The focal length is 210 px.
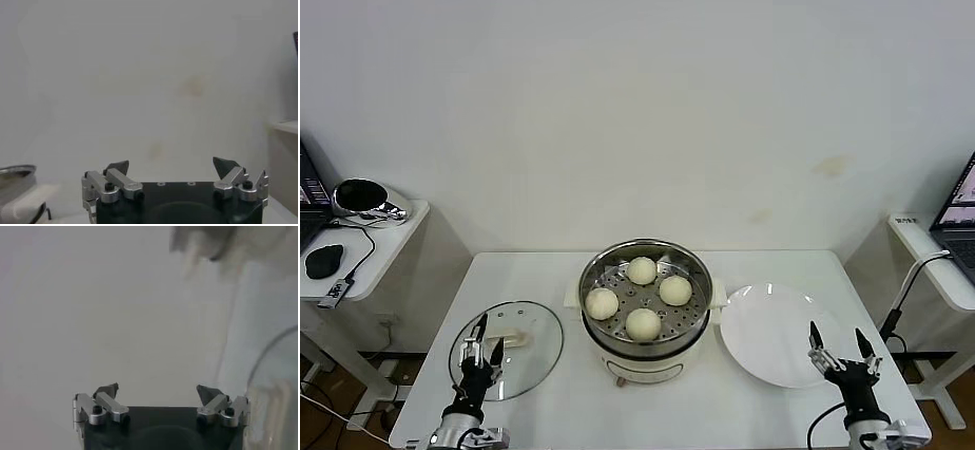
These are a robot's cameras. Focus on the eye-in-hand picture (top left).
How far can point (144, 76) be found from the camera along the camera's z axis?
26.11 inches

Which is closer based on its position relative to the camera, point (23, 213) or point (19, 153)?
point (23, 213)

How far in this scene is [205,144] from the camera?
0.682m

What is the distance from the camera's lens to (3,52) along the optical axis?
2.119 feet

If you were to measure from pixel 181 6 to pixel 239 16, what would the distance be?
196 mm

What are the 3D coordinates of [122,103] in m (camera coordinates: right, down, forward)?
(-0.083, -0.025, 0.665)

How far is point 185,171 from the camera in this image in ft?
2.235

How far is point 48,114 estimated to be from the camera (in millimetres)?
664

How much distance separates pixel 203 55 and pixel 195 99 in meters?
0.143

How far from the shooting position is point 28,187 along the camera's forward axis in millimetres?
347

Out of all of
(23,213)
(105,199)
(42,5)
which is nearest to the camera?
(105,199)

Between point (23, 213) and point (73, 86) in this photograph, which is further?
point (73, 86)

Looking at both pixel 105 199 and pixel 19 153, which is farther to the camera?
pixel 19 153

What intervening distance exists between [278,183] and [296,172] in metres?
0.076

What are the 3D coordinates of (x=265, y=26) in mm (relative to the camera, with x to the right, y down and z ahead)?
(388, -285, 674)

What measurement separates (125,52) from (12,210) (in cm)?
49.7

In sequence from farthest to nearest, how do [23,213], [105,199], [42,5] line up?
[42,5] > [23,213] > [105,199]

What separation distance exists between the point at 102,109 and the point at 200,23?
415 mm

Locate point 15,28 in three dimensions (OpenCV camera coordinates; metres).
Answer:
(-0.394, -0.247, 0.642)

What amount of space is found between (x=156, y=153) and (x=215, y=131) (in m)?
0.210

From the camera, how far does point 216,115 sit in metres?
0.680

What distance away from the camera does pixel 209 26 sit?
26.18 inches

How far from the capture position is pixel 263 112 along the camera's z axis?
686mm
